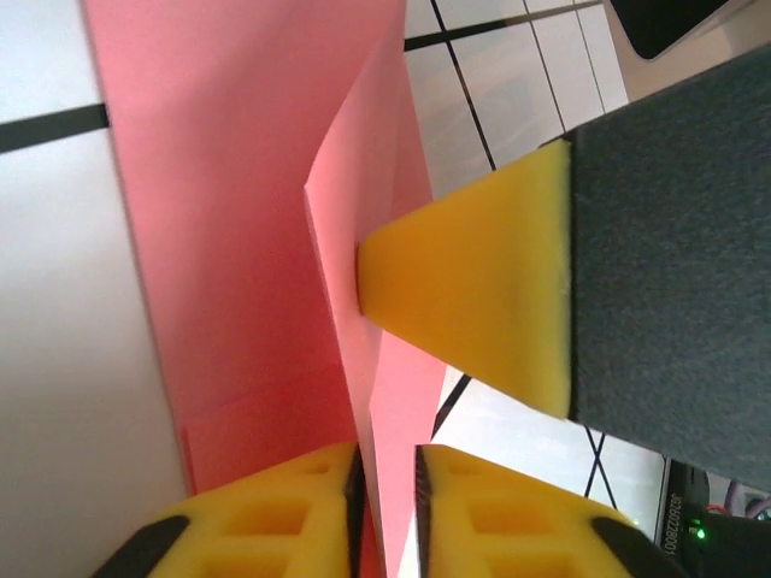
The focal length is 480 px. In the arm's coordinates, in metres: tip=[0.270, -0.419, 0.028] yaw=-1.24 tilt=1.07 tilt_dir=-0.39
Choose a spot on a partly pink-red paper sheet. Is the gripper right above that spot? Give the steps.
Partly pink-red paper sheet: pixel (263, 114)
Going straight down, the gripper lands at: (326, 459)
Error right in the picture ≈ -0.024 m
Error up in the picture ≈ 0.074 m
Picture right, in the arm's axes = (cos(yaw), sin(yaw)) = (cos(-1.24), sin(-1.24)) = (0.325, -0.946)
Picture up, in the arm's axes = (-sin(yaw), cos(yaw)) = (0.946, 0.325)
Move = error right × picture right + error up × picture up = -0.024 × (0.325, -0.946) + 0.074 × (0.946, 0.325) = (0.062, 0.047) m
Goal = tip + move = (0.270, -0.419) + (0.062, 0.047) = (0.332, -0.372) m
Distance to move = √(0.062² + 0.047²) = 0.078 m
Lined up (within 0.02 m)? 0.078 ≥ 0.02, so no
